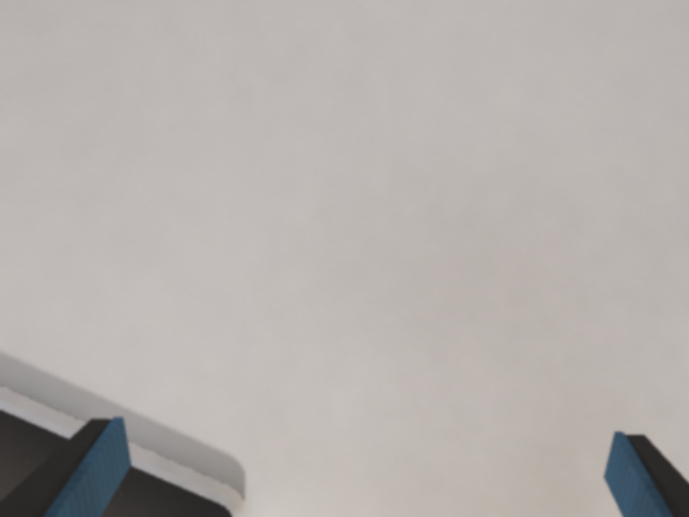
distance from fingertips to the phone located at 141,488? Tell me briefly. Estimated at 0.113 m.
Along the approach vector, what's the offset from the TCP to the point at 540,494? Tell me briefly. About 0.054 m.
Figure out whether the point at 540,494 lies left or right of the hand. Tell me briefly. Looks like right.
